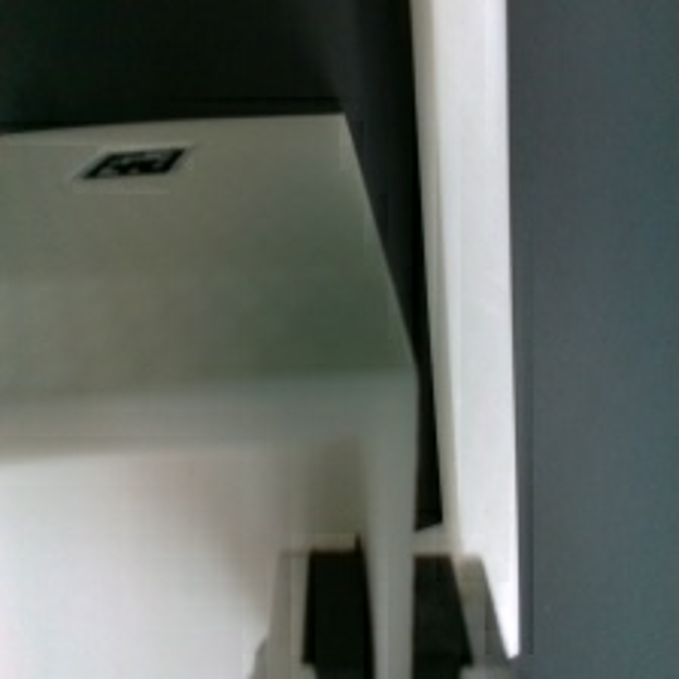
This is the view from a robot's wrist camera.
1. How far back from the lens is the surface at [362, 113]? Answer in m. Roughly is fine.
0.17 meters.
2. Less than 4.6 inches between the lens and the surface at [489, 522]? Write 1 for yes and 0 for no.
0
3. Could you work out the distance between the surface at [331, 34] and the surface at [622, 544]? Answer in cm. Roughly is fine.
18 centimeters.
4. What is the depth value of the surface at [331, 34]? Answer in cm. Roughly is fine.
16 centimeters.
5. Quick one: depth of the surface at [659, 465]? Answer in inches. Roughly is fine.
8 inches.
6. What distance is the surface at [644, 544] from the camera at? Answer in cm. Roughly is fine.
21 centimeters.
